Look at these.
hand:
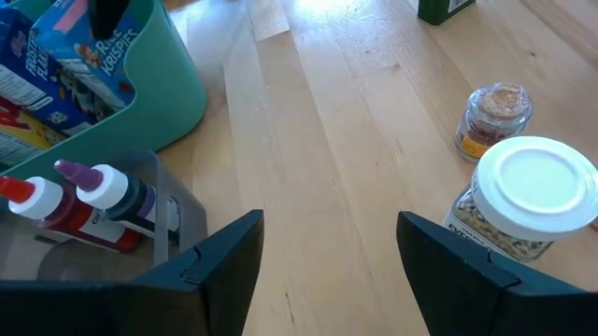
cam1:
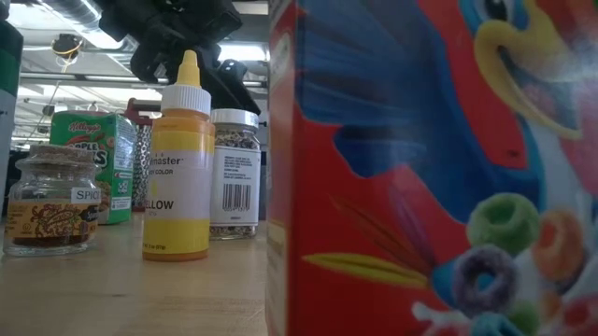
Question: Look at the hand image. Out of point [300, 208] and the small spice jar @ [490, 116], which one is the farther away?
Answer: Point [300, 208].

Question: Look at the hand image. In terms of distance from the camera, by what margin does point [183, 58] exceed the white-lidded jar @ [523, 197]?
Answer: Around 16.9 centimetres.

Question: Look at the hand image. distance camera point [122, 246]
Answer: Around 26.4 centimetres.

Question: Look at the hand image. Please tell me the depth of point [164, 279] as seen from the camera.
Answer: Around 6.0 centimetres.

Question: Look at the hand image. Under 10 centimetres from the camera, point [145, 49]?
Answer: No.

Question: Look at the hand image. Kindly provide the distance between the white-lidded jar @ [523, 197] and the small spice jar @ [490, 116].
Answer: Around 9.9 centimetres.

